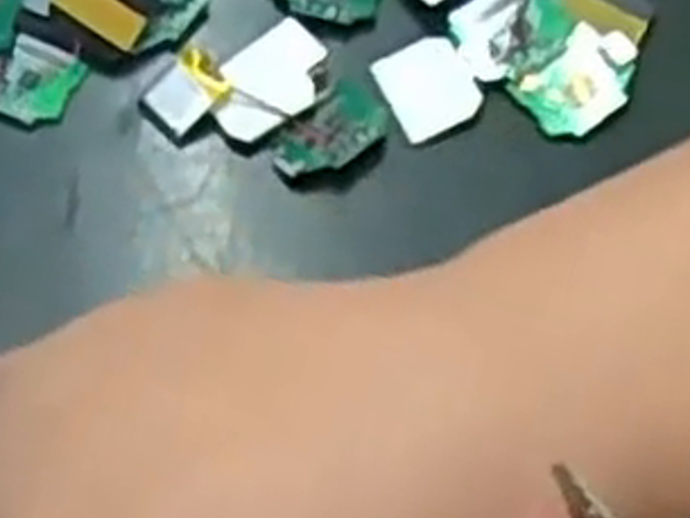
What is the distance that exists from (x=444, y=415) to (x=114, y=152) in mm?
119

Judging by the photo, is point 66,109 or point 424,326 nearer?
point 424,326

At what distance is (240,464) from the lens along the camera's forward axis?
0.825 feet

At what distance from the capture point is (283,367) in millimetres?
263

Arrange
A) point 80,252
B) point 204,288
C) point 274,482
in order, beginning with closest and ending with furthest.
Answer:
point 274,482 → point 204,288 → point 80,252

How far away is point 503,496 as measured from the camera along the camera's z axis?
25.6 centimetres

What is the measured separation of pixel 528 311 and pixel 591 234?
0.019 m

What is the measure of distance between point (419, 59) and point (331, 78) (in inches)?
0.80

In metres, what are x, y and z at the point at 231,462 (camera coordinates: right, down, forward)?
(-0.018, 0.031, 0.251)

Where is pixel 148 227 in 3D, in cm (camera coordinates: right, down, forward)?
(-4.1, -0.7, 34.0)

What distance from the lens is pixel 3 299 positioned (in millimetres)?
334

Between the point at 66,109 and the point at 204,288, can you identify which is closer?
the point at 204,288

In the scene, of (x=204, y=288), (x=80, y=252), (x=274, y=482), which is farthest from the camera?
(x=80, y=252)

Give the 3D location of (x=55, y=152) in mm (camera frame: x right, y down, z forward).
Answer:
(-62, -23, 345)

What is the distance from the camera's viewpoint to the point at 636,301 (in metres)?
0.266

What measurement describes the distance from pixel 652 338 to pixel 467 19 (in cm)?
11.8

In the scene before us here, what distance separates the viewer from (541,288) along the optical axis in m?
0.269

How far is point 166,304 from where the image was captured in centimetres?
28.3

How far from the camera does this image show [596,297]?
26.6cm

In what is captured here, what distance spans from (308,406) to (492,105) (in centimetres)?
11.9

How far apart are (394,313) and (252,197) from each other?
0.263ft

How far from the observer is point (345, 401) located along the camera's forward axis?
0.845 ft

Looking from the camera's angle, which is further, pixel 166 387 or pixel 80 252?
pixel 80 252
